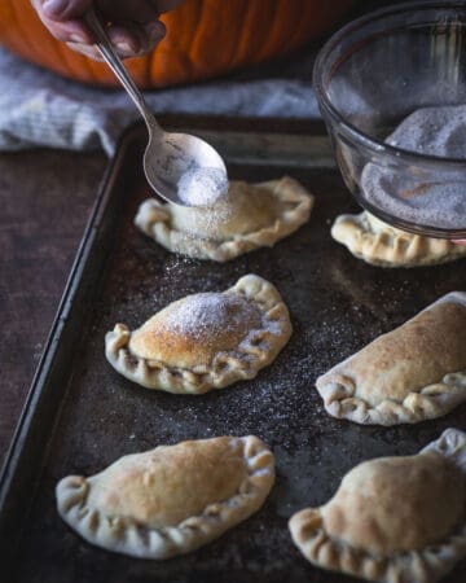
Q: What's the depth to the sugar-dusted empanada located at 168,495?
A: about 63.1 centimeters
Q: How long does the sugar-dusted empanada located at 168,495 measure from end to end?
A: about 10.5 centimeters
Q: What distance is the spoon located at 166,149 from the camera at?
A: about 73.8 centimeters
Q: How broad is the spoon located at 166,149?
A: about 3.0 centimeters
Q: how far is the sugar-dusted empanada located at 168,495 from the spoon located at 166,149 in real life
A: about 21.2 centimeters
